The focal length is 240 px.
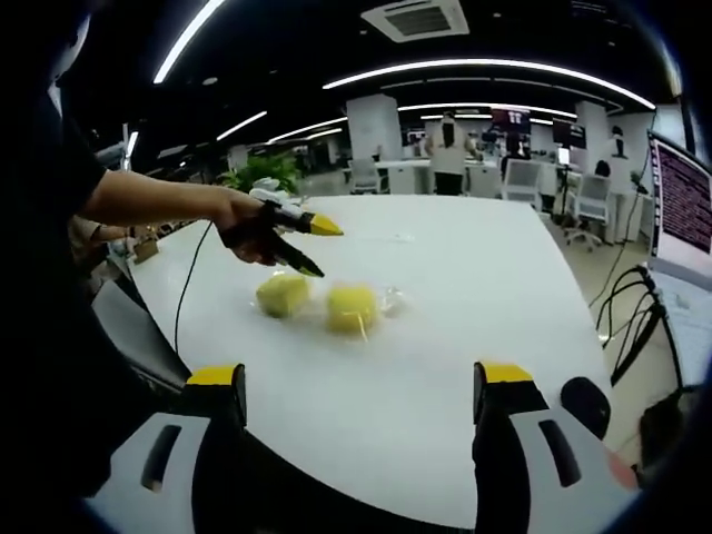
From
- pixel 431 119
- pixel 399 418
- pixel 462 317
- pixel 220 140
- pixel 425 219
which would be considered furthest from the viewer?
pixel 431 119

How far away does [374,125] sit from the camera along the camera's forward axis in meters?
5.105

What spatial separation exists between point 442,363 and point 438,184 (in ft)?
9.579

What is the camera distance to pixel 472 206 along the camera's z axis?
0.906 metres

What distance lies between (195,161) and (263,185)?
19.454 ft

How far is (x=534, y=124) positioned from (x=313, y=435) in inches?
260.18

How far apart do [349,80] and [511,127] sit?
302.6cm

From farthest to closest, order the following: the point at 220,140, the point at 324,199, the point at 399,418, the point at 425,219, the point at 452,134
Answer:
the point at 220,140, the point at 452,134, the point at 324,199, the point at 425,219, the point at 399,418

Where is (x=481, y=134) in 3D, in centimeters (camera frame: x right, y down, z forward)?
(311.4, -330.7, 471.1)

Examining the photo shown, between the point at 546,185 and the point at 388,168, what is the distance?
3.087m

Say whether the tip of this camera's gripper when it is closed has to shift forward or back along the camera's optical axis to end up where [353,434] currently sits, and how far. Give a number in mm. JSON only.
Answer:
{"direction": "forward", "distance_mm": 79}

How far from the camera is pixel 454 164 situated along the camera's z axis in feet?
8.219

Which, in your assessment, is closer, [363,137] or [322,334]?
[322,334]

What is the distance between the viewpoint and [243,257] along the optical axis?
1.168 ft

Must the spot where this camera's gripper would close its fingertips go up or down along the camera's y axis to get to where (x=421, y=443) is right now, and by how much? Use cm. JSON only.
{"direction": "down", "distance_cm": 13.0}

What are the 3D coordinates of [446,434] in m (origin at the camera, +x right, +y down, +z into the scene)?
(0.093, 0.179, 0.187)

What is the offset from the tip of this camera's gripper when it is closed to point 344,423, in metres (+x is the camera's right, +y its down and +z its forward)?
(-0.027, 0.124, 0.094)

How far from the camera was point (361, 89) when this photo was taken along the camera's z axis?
4666mm

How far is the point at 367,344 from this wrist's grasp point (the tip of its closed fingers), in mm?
216

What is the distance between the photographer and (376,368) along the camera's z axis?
0.290 meters

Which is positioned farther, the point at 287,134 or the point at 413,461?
the point at 287,134

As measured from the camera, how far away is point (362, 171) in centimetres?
362.3

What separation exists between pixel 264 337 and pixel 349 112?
6229mm

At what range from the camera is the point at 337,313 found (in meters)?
0.356

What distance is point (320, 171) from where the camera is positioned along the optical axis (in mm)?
5626

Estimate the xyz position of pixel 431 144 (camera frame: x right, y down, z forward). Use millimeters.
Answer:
(904, -1497, 2559)
